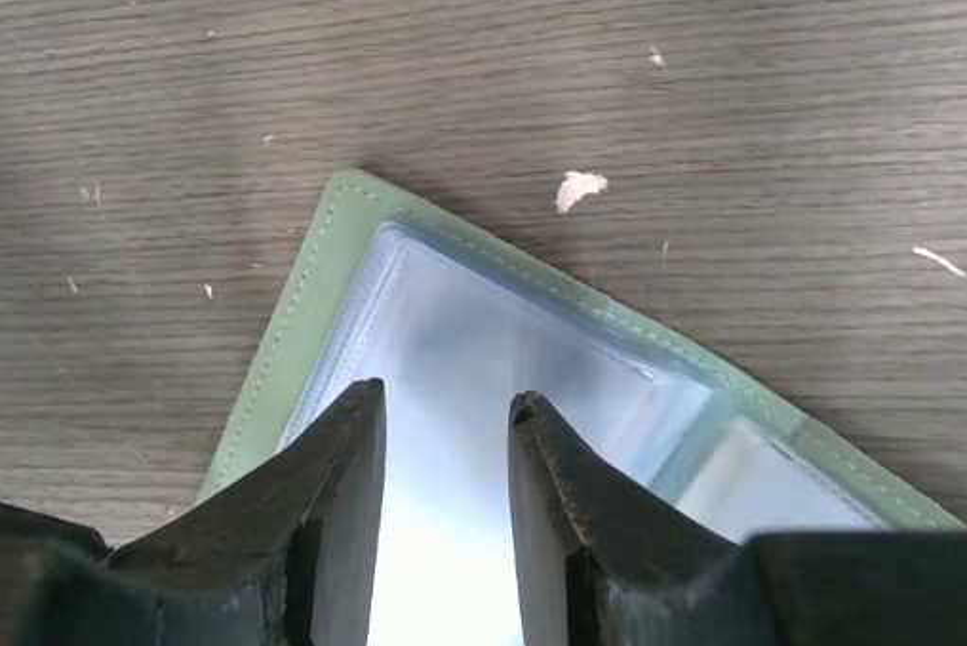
The card holder at (501,319) sits on which side of the fingers, left or right?
A. left B. right
Answer:
B. right
If the end effector travels 0.9 cm straight along where it's pointed, does it stop short of the card holder at (501,319)?
A. No B. Yes
Answer:
B. Yes
